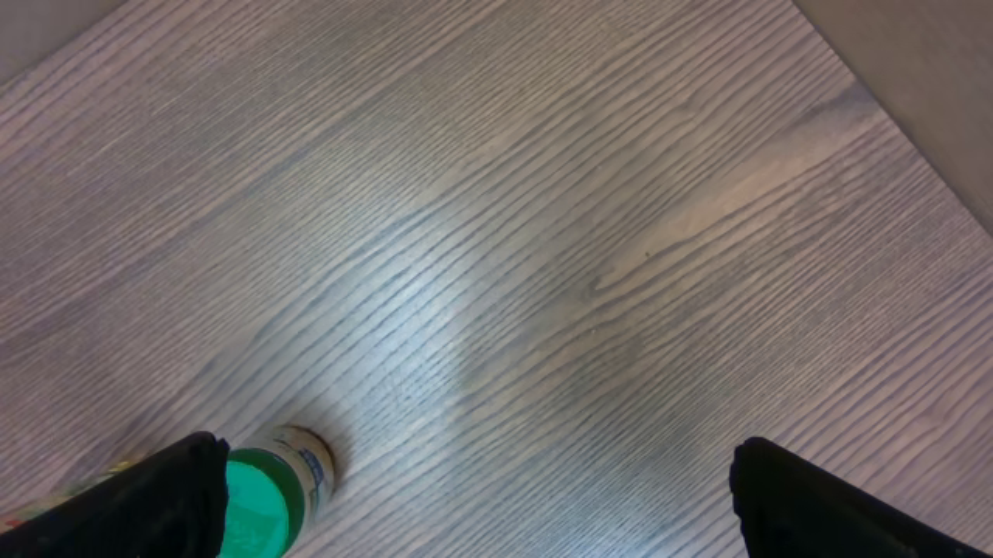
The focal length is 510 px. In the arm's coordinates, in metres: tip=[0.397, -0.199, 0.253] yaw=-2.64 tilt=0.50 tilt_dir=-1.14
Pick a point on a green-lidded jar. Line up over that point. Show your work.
Green-lidded jar: at (281, 467)
Going straight down, the gripper lands at: (479, 353)
Error right in the image ≈ -0.109 m
Error up in the image ≈ -0.058 m
Image right, in the arm's axes = (cos(yaw), sin(yaw)) = (cos(-2.64), sin(-2.64)) = (-0.877, -0.481)
Image up, in the arm's axes = (-sin(yaw), cos(yaw)) = (0.481, -0.877)
Move = error right · image right + error up · image up = -0.109 · (-0.877, -0.481) + (-0.058) · (0.481, -0.877) = (0.068, 0.103) m
Target = tip + move = (0.397, -0.199) + (0.068, 0.103) = (0.465, -0.096) m
Length of the move = √(0.068² + 0.103²) = 0.123 m
Already lined up (within 0.02 m)? 0.123 ≥ 0.02, so no
